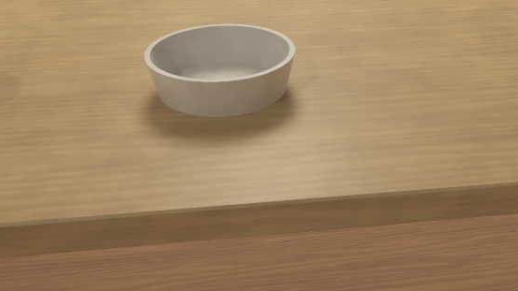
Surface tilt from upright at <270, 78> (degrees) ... 12 degrees
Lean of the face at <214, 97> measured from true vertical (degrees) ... 13 degrees
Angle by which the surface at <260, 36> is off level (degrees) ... 77 degrees
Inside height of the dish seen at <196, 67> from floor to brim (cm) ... 3.6 cm
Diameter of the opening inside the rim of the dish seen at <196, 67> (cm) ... 13.0 cm
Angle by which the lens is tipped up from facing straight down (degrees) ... 60 degrees
